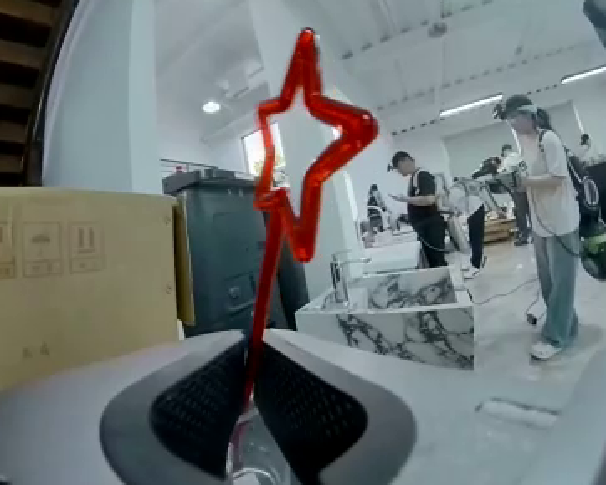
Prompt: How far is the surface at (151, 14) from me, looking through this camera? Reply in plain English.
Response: Maybe 589 mm.

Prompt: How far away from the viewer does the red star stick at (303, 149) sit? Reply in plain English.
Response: Approximately 1242 mm.

